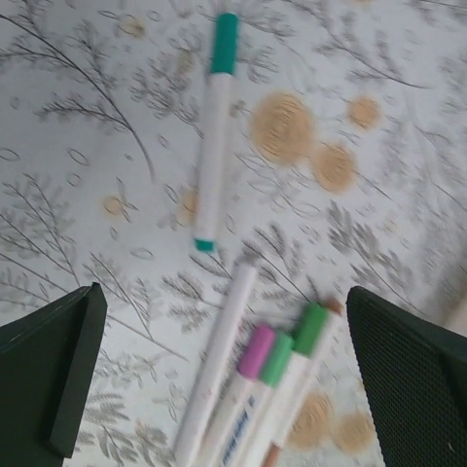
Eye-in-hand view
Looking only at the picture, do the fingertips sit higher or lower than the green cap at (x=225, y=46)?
Lower.
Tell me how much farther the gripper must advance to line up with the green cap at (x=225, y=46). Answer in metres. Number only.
0.131
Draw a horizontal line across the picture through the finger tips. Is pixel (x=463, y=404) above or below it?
Below.
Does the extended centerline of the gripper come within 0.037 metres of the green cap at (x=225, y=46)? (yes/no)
Yes.
